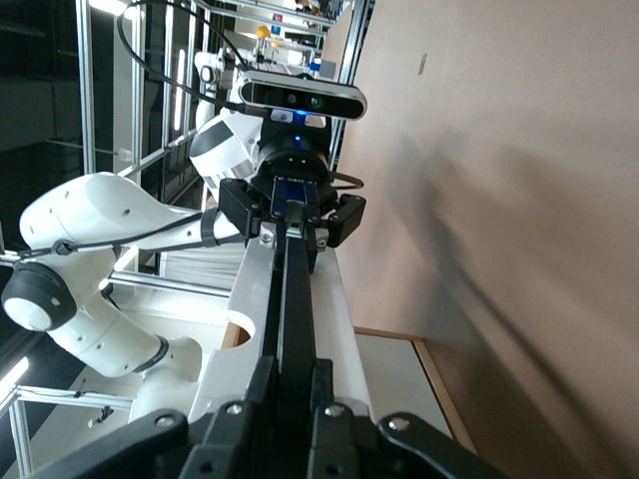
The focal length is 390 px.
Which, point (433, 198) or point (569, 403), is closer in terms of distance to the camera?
point (569, 403)

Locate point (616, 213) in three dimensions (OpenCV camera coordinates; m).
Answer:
(0.153, -0.015, 0.198)

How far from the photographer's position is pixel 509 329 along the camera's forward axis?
272mm

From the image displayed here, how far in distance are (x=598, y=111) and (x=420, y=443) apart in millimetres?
224

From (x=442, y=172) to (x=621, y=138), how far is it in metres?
0.230

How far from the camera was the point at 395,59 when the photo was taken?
0.749 metres

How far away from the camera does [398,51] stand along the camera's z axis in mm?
732

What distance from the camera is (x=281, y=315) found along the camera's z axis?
0.180 meters

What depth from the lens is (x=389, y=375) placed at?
0.372 m

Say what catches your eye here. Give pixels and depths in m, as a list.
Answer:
- bar (292, 300): 0.181 m

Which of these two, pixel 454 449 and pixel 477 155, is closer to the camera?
pixel 454 449

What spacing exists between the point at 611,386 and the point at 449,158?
0.284 m

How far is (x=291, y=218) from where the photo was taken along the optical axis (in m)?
0.269

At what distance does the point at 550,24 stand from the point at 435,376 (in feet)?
1.013

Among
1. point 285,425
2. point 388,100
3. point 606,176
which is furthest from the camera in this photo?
point 388,100

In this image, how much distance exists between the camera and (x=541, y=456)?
0.228 m

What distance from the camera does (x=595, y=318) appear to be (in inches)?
7.87

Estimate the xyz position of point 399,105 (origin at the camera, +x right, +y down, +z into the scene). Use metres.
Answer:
(0.133, -0.232, 0.657)
